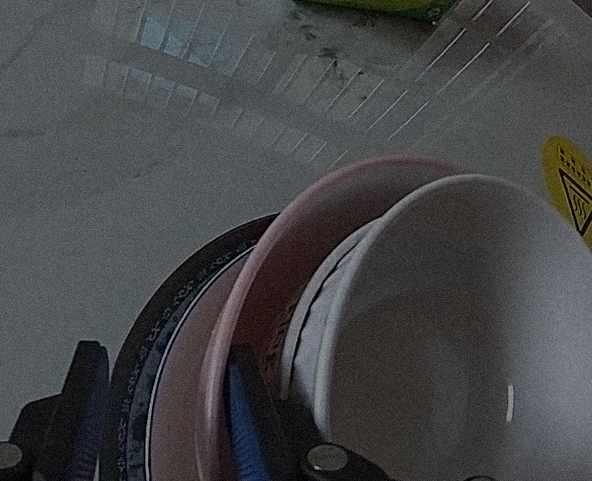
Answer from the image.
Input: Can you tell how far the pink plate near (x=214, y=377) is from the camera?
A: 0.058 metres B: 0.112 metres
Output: B
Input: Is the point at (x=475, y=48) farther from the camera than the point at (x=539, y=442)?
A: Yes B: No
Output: A
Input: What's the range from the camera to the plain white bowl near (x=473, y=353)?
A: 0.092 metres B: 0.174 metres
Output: B
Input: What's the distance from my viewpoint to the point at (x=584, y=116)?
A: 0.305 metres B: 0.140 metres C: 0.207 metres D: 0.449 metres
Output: D
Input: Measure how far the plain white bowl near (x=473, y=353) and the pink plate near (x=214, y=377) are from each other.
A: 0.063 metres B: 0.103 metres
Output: B
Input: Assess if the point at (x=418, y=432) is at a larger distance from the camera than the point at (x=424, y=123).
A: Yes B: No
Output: B
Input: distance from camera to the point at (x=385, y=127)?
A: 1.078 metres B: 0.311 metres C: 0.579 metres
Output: B
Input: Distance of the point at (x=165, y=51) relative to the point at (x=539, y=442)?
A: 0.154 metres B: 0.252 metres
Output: B
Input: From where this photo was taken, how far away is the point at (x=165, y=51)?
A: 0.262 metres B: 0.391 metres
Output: A
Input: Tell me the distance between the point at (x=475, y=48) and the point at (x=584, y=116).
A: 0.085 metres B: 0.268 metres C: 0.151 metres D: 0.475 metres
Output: C
